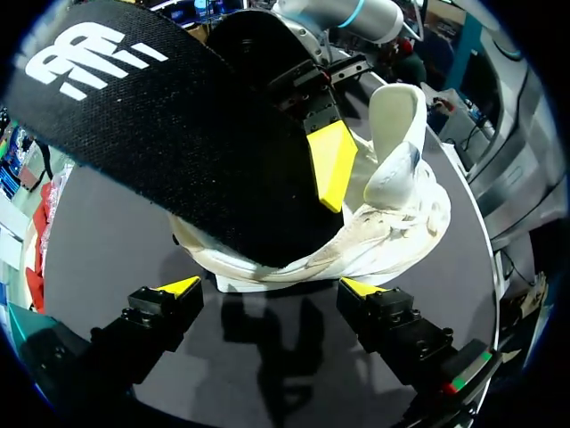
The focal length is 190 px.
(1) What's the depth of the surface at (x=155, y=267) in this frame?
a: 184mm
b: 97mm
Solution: a
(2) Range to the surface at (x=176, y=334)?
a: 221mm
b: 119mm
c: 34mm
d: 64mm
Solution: d
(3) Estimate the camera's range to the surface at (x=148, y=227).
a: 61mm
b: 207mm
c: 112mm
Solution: b
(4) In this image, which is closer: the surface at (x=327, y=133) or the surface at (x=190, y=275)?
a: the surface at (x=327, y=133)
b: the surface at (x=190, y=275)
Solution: a
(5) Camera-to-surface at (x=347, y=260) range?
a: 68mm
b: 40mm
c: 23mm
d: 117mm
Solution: d
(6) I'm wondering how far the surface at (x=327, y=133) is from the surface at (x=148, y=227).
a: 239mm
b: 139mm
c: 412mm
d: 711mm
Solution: a
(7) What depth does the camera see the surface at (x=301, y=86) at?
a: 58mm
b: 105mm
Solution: b
